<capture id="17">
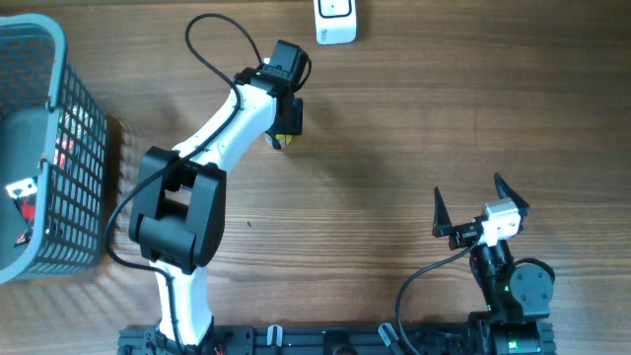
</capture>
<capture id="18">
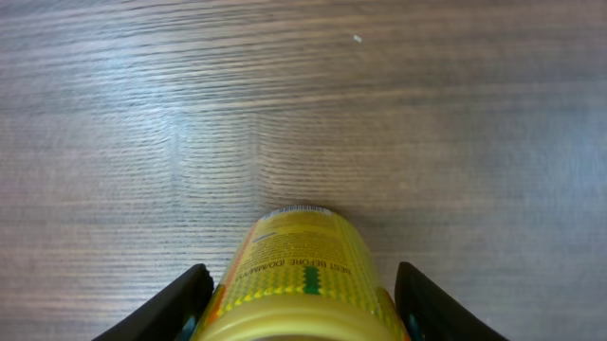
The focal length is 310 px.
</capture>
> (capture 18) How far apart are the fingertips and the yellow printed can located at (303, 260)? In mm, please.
18 millimetres
